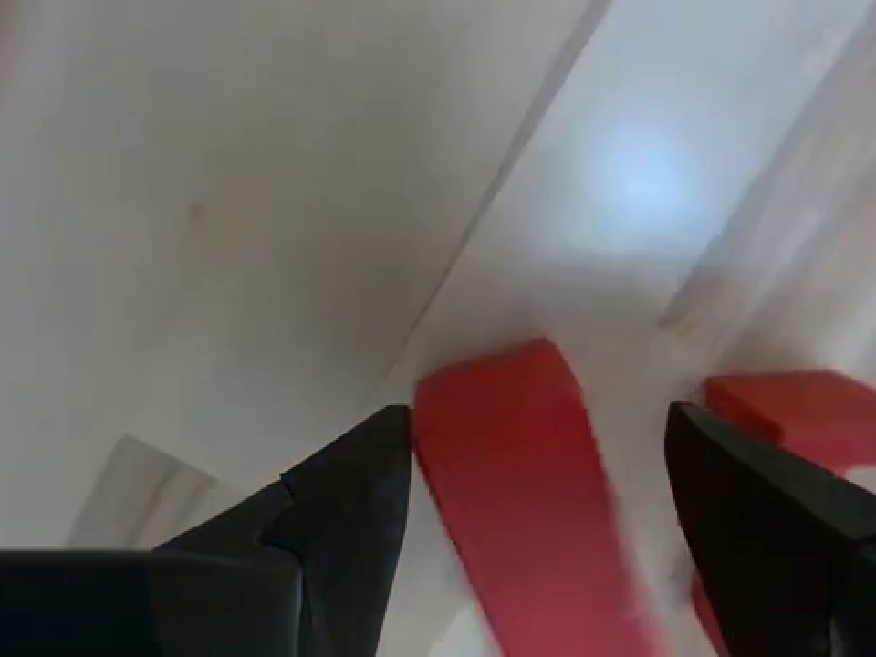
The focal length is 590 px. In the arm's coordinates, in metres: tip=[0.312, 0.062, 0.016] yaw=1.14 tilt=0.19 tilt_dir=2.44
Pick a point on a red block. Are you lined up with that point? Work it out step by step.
Red block: at (506, 449)
Spot straight below the gripper: (537, 431)
Offset right in the image ≈ -0.007 m
Offset up in the image ≈ -0.001 m
Image right, in the arm's axes = (cos(yaw), sin(yaw)) = (cos(1.14), sin(1.14)) = (0.418, 0.909)
Image up, in the arm's axes = (-sin(yaw), cos(yaw)) = (-0.909, 0.418)
Move = offset right × image right + offset up × image up = -0.007 × (0.418, 0.909) + (-0.001) × (-0.909, 0.418) = (-0.002, -0.007) m
Goal = tip + move = (0.312, 0.062) + (-0.002, -0.007) = (0.310, 0.055) m
Length of the move = √((-0.002)² + (-0.007)²) = 0.007 m
Lined up (within 0.02 m)? 0.007 < 0.02, so yes
